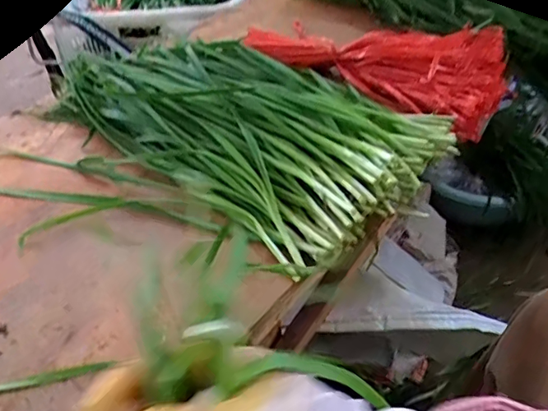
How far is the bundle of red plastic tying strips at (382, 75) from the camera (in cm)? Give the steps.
Edges: (244, 43), (504, 50)
Physical size ≈ 32.3 cm
Size in pixels = sqrt((504 - 244)^2 + (50 - 43)^2) = 260 px
Focal length ≈ 500 px
Distance from the camera = focal length * physical size / size in pixels = 500 * 32.3 / 260 = 62.1 cm
